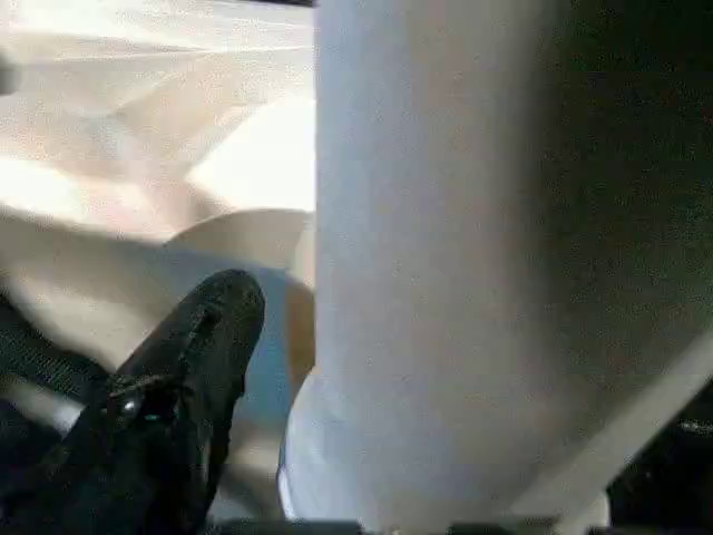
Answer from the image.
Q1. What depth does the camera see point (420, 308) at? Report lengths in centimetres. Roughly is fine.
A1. 6

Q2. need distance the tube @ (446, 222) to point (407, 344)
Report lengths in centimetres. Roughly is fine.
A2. 2

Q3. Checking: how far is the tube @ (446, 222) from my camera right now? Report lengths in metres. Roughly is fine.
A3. 0.05

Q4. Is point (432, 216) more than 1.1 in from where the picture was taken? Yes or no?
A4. yes

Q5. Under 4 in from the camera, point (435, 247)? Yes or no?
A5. yes

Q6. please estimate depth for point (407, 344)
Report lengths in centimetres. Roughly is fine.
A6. 6

